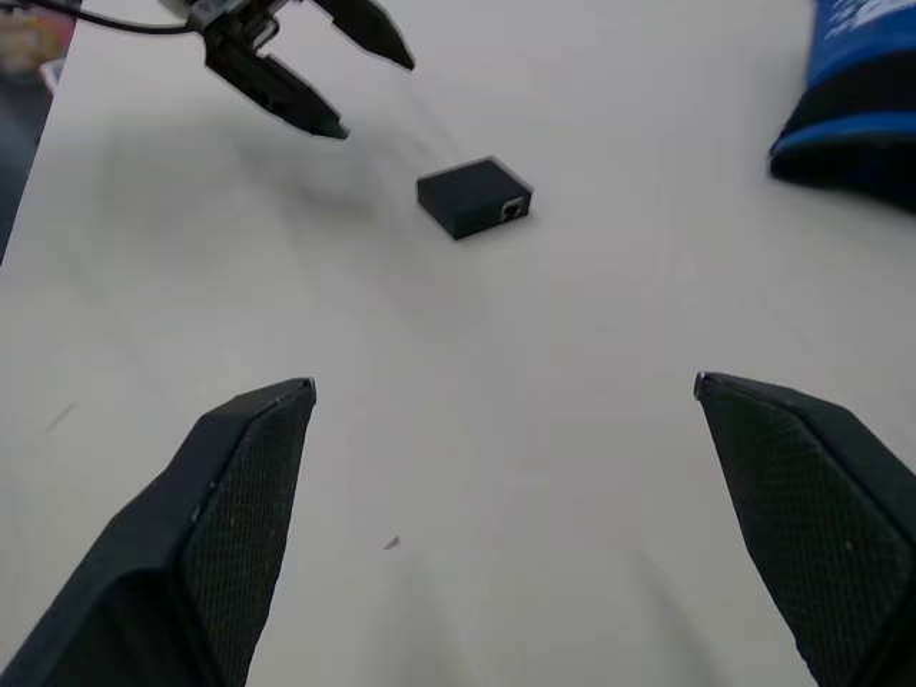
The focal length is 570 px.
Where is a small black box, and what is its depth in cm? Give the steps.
Pixel: (475, 196)
Endpoints: (428, 213), (522, 181)
Apparent size = √((522 − 428)² + (213 − 181)²) = 99 px
Physical size ≈ 5.9 cm
Distance from the camera = focal length × physical size ÷ apparent size = 570 × 5.9 ÷ 99 = 34.0 cm
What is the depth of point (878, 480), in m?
0.064
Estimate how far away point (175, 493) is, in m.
0.064
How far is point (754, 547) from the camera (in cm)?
8.5
